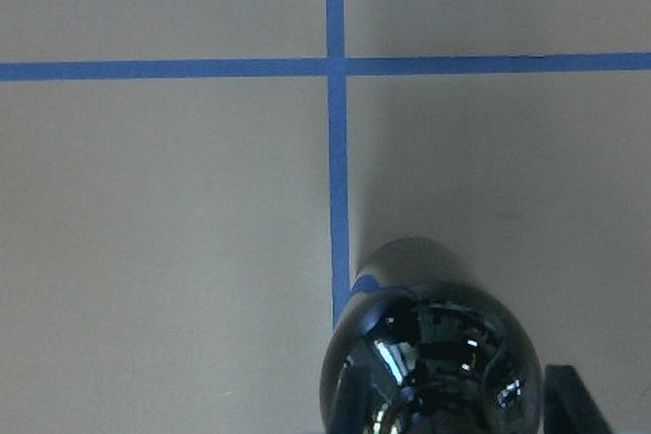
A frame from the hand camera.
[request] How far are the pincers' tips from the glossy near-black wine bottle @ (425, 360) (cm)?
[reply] 2.0 centimetres
